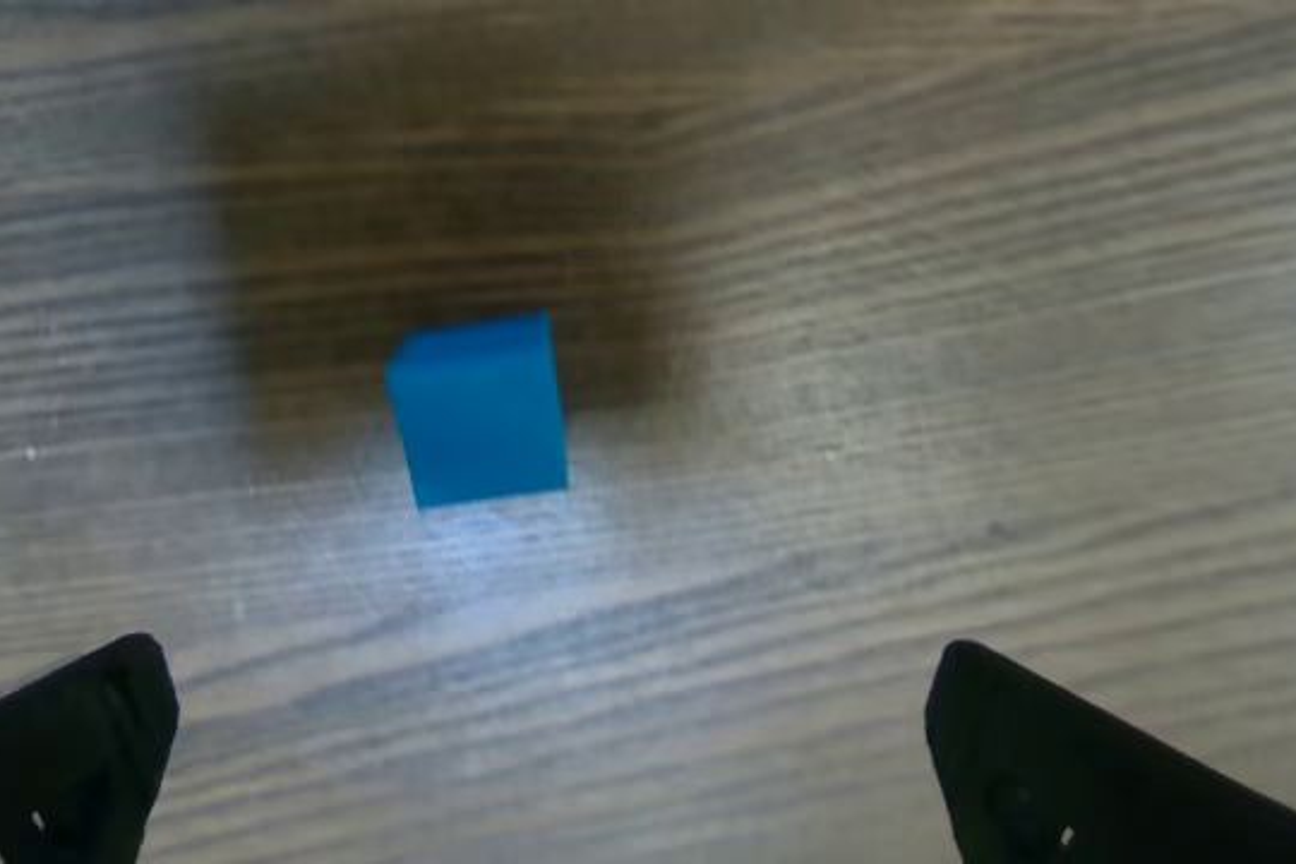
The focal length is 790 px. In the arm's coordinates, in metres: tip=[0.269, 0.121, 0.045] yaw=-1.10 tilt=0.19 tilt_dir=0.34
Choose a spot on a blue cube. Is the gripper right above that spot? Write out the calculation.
Blue cube: at (481, 411)
Where the gripper would land: (552, 495)
Error right in the picture ≈ -0.011 m
Error up in the picture ≈ 0.026 m
Picture right, in the arm's axes = (cos(yaw), sin(yaw)) = (cos(-1.10), sin(-1.10)) = (0.454, -0.891)
Picture up, in the arm's axes = (-sin(yaw), cos(yaw)) = (0.891, 0.454)
Move = error right × picture right + error up × picture up = -0.011 × (0.454, -0.891) + 0.026 × (0.891, 0.454) = (0.018, 0.022) m
Goal = tip + move = (0.269, 0.121) + (0.018, 0.022) = (0.287, 0.143) m
Distance to move = √(0.018² + 0.022²) = 0.028 m
Lined up (within 0.02 m)? 0.028 ≥ 0.02, so no
